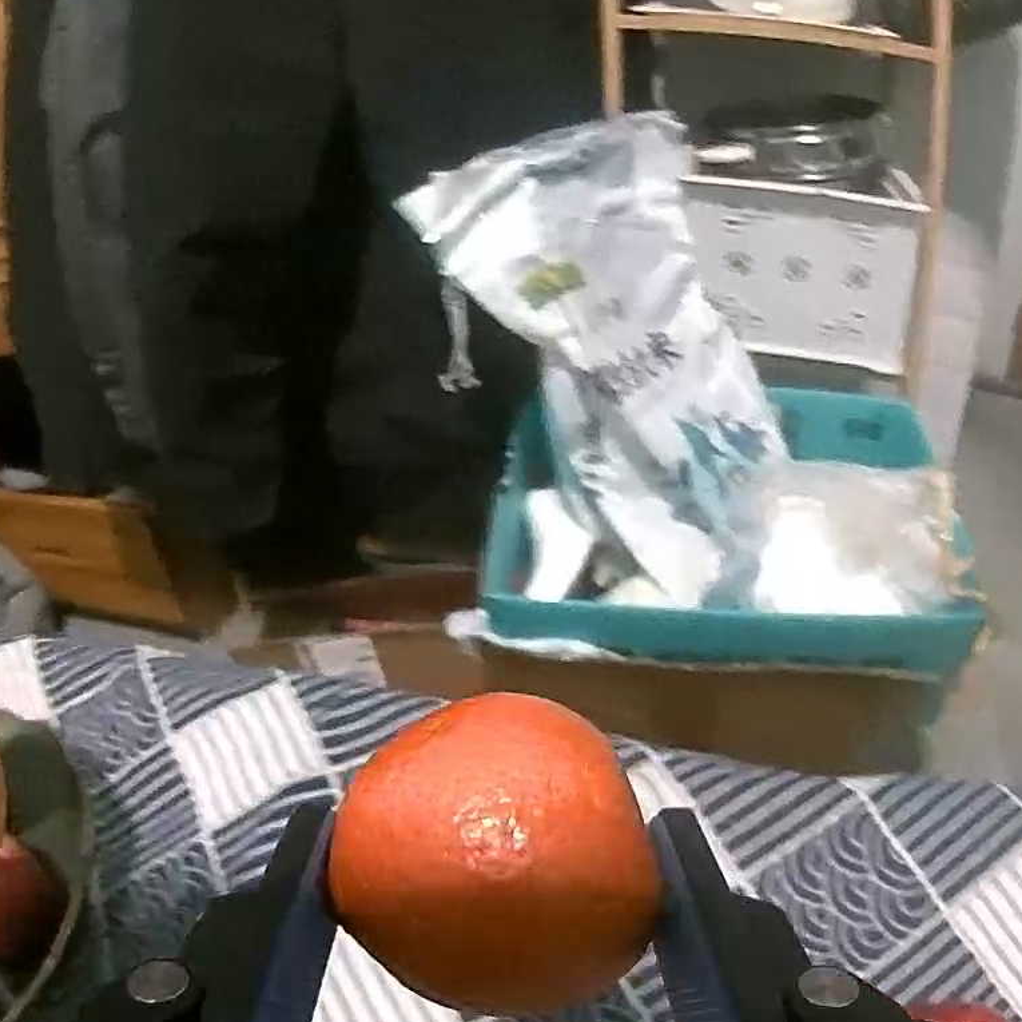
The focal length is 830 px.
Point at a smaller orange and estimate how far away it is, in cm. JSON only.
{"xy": [497, 853], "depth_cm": 9.5}
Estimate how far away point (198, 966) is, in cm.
8.3
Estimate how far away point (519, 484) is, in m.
0.63
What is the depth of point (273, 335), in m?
0.60
